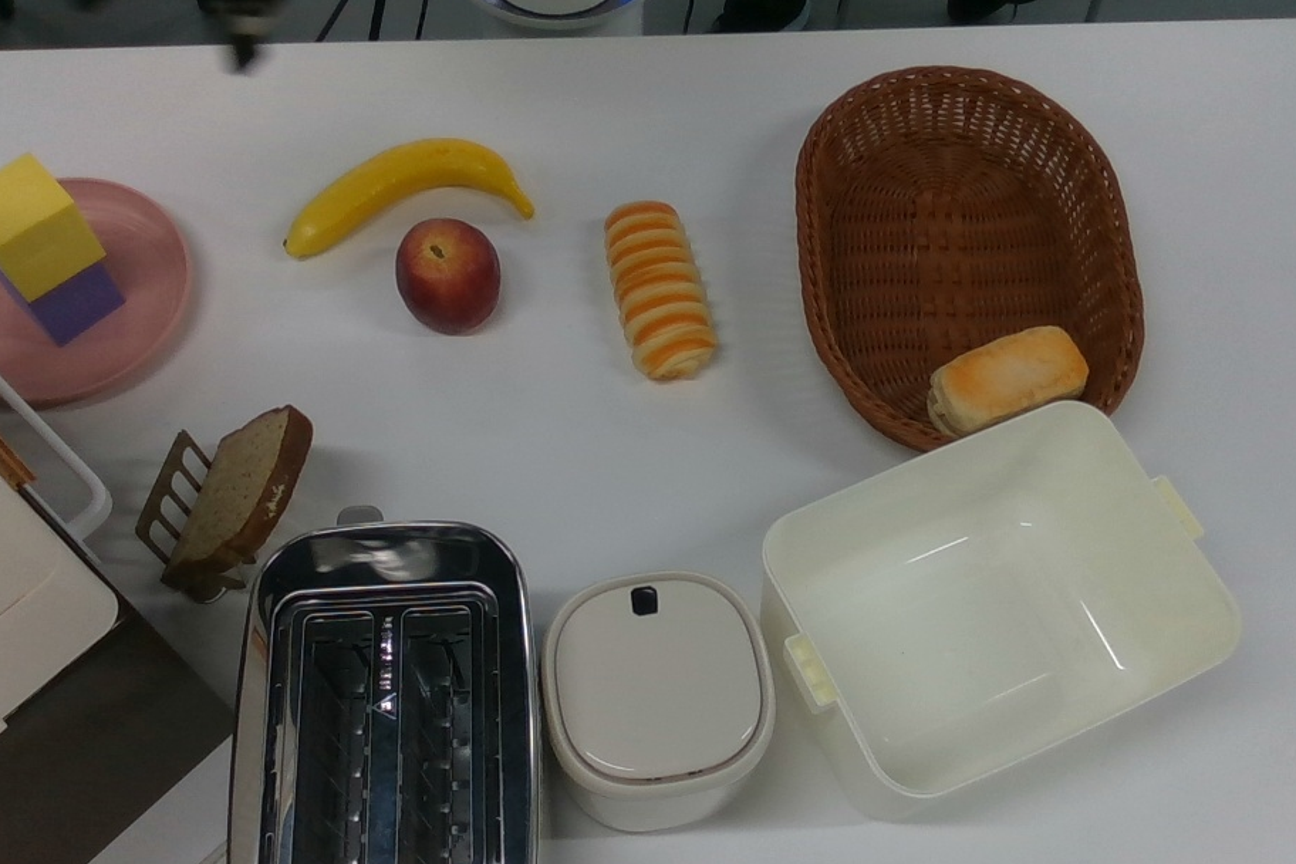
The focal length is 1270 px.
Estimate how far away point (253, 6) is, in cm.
57.9
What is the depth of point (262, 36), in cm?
61.8
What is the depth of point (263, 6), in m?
0.579
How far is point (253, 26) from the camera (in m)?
0.609
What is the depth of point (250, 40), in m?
0.610
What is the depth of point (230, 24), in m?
0.603
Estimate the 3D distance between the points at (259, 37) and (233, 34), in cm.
1.3
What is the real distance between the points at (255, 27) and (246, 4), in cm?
1.9
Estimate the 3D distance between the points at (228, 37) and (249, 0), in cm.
3.5
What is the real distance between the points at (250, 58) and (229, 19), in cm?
2.2
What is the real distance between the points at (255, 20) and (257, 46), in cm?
1.6
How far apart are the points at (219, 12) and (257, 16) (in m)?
0.019
